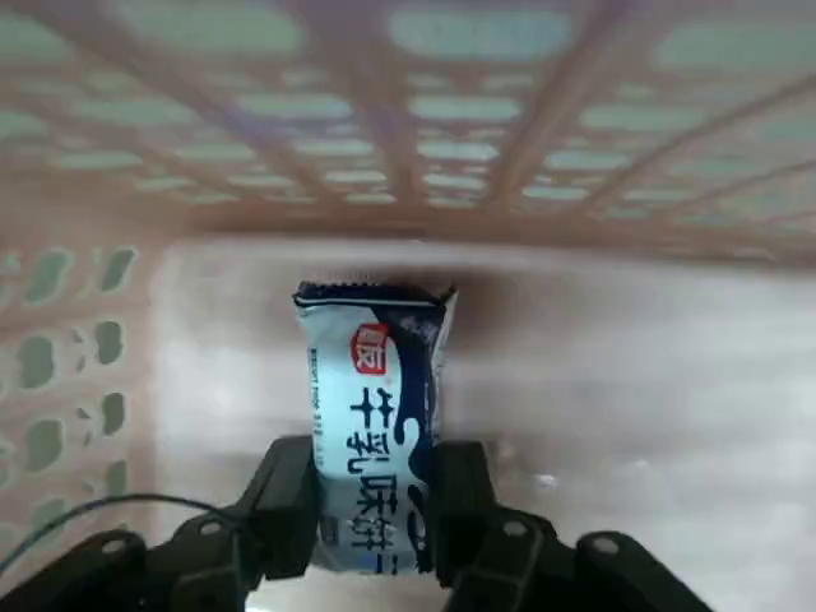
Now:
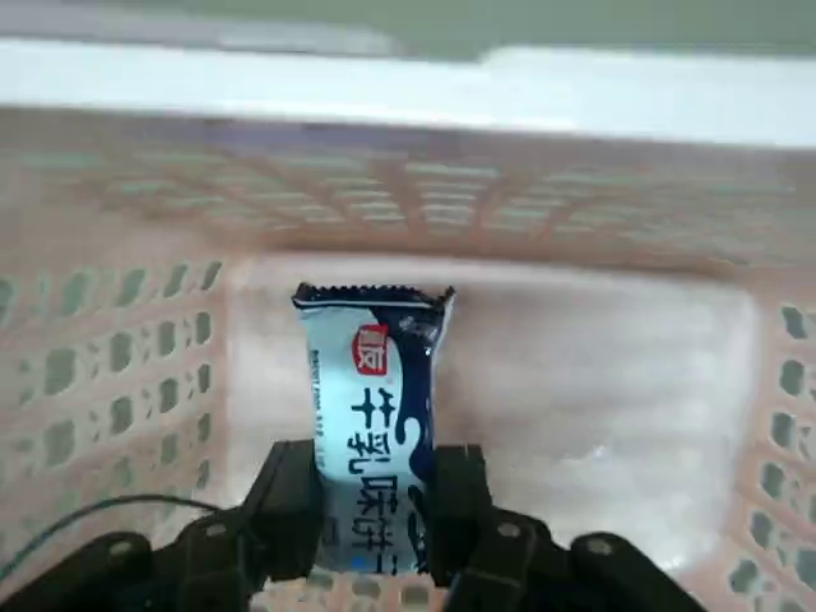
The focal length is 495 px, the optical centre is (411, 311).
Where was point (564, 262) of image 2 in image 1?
[617, 249]
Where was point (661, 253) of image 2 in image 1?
[766, 234]
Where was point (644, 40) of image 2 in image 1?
out of view
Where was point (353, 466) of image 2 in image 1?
moved
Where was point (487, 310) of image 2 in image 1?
[509, 316]
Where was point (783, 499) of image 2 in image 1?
out of view
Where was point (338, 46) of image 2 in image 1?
out of view
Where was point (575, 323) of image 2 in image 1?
[631, 334]
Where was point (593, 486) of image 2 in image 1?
[651, 554]
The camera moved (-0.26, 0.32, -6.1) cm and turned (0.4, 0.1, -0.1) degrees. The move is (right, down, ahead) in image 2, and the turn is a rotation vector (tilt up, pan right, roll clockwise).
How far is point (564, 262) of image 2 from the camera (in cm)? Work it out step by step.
Match in image 1: (617, 249)
Lens distortion: small
Corrected for the turn = (617, 249) rotated by (-0.4, -0.1, 0.1) degrees = (616, 253)
Shift in x = 616 - 564 = 52 px
Pixels from centre = 616 - 411 = 205 px
Depth = (focal length * move right - pixels from centre * move ahead) / shift = (495 * (-0.26) - 205 * (-6.1)) / 52 = (-128.7 - (-1250.5)) / 52 = 1121.8 / 52 = 21.6 cm
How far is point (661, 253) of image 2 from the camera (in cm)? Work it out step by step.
Match in image 1: (766, 234)
Lens distortion: small
Corrected for the turn = (766, 234) rotated by (-0.4, -0.1, 0.1) degrees = (764, 238)
Shift in x = 764 - 661 = 103 px
Pixels from centre = 764 - 411 = 353 px
Depth = (focal length * move right - pixels from centre * move ahead) / shift = (495 * (-0.26) - 353 * (-6.1)) / 103 = (-128.7 - (-2153.3)) / 103 = 2024.6 / 103 = 19.7 cm
